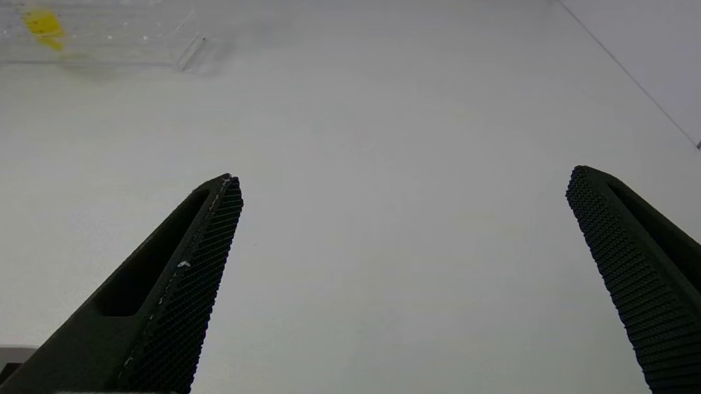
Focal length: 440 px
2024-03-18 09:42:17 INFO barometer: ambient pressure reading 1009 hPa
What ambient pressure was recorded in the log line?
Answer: 1009 hPa
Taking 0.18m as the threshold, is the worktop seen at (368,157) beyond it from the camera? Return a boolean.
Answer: true
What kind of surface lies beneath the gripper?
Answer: A plain, smooth white surface
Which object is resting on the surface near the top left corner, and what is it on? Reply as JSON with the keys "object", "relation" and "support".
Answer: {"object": "clear plastic item with a yellow patch", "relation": "on", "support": "white surface"}
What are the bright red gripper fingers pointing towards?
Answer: The gripper fingers are black, not red, and they point towards a mostly empty white surface.
